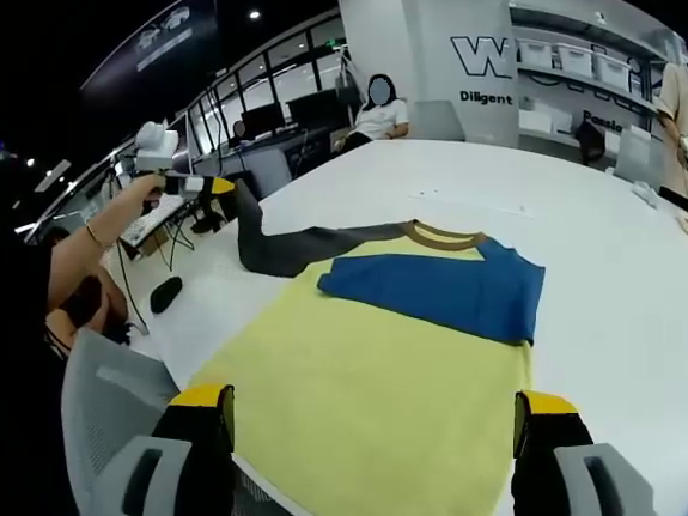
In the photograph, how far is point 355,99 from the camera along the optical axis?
7.311 ft

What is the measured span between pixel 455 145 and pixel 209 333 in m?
1.020

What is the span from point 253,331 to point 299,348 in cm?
8.3

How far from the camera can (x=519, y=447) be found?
5.7 centimetres

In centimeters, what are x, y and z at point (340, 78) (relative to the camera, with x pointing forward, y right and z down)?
(216.1, -8.7, -189.0)

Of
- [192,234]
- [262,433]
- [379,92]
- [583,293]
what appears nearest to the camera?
[262,433]

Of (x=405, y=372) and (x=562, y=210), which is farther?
(x=562, y=210)

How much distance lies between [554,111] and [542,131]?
32.9cm

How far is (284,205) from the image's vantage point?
67.1 centimetres

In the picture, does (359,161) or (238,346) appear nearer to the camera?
(238,346)

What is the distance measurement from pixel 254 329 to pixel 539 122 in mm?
2178

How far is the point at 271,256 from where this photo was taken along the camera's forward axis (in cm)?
46.3

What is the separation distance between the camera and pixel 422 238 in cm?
39.4

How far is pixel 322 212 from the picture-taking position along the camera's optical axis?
1.881ft

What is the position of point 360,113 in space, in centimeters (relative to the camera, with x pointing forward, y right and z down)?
(186.3, 11.3, -121.8)

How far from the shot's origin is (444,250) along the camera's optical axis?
0.362 metres

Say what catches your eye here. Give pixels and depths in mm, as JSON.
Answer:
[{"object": "brown collar", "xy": [444, 234], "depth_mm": 397}, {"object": "garment", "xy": [378, 396], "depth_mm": 214}]

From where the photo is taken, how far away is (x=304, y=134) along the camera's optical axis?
7.003 ft
